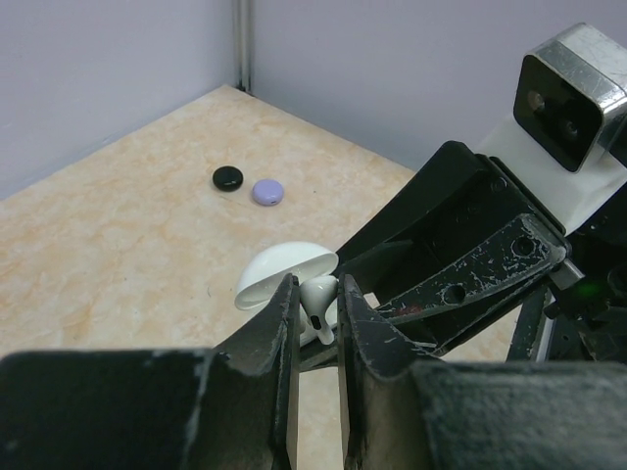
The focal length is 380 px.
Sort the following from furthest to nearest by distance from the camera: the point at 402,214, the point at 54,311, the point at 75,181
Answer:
the point at 75,181
the point at 54,311
the point at 402,214

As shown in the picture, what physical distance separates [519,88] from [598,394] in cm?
15.9

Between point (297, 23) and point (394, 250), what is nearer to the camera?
point (394, 250)

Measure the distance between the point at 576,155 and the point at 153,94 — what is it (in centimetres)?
72.0

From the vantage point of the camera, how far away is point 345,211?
2.034ft

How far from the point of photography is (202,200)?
23.51 inches

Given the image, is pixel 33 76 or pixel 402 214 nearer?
pixel 402 214

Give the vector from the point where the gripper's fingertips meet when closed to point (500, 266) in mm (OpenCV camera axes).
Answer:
(72, -7, 3)

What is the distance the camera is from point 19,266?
480 millimetres

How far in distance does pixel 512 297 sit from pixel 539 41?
0.527m

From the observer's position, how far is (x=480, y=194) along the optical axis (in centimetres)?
17.5

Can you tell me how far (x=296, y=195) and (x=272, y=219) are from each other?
0.070 metres

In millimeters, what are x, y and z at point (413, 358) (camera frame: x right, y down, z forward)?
(18, 23, 71)

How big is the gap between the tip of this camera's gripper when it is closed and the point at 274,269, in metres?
0.020

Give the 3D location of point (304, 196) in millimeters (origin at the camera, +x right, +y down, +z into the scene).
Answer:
(-24, -65, 633)

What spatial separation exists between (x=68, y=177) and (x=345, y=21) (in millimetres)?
531

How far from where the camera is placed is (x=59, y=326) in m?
0.437

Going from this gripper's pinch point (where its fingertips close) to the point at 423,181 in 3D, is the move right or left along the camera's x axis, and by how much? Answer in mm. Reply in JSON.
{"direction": "right", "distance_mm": 48}

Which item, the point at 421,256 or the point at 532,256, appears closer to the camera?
the point at 532,256

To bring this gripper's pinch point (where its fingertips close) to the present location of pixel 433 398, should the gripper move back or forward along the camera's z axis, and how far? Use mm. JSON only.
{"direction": "back", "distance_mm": 117}

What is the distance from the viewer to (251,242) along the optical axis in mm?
555

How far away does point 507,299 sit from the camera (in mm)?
164

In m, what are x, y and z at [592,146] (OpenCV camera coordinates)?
(0.101, -0.033, 0.140)

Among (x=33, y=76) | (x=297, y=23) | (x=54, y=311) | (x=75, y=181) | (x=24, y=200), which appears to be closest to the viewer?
(x=54, y=311)

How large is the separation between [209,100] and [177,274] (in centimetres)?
44.2

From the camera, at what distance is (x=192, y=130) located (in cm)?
71.4

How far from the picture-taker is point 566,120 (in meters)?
0.144
